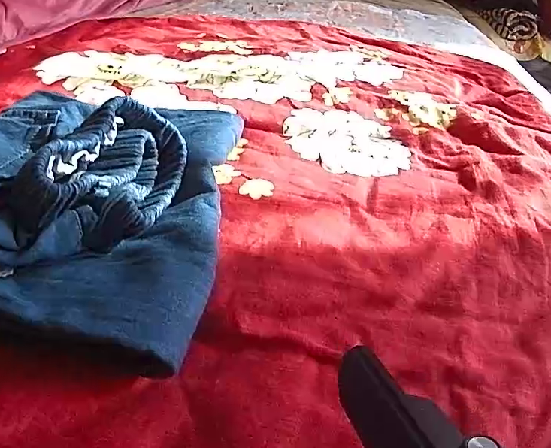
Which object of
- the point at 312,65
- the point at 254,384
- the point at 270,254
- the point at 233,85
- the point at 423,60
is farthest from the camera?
the point at 423,60

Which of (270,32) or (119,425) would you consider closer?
(119,425)

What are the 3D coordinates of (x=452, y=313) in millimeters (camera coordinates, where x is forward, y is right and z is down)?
(229, 95, 46)

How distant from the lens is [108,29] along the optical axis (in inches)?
27.12

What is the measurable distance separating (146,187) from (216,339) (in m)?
0.094

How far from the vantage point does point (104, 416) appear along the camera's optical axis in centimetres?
16.6

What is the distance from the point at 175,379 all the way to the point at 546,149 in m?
0.366

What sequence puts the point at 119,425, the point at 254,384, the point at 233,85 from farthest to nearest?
the point at 233,85 > the point at 254,384 > the point at 119,425

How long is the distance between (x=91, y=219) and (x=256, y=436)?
0.128 meters

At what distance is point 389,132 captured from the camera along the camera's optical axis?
0.402 m

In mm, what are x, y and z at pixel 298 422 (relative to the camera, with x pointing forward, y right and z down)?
(172, 12, 78)

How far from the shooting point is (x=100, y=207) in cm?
21.3

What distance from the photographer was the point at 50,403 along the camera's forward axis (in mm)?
165

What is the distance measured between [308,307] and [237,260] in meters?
0.046

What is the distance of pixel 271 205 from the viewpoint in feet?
0.949

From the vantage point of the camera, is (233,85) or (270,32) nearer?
(233,85)

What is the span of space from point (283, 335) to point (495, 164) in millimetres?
247

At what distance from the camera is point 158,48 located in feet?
1.816

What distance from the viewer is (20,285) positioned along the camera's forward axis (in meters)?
0.191

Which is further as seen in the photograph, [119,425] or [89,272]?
[89,272]

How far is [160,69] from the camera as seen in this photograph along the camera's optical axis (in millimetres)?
475

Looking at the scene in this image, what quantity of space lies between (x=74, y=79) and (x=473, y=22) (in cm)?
147.5

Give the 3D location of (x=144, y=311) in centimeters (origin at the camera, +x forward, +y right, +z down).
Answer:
(18.2, -5.3, 3.6)
